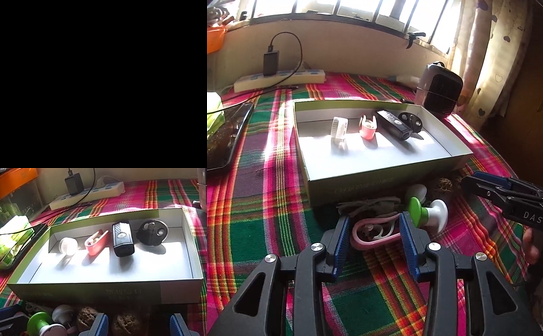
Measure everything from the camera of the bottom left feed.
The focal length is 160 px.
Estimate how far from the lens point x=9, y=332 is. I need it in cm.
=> About 13.5 cm.
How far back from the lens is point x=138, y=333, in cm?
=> About 11.9 cm.
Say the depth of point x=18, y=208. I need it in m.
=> About 0.551 m.
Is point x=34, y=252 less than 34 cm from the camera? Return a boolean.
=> True
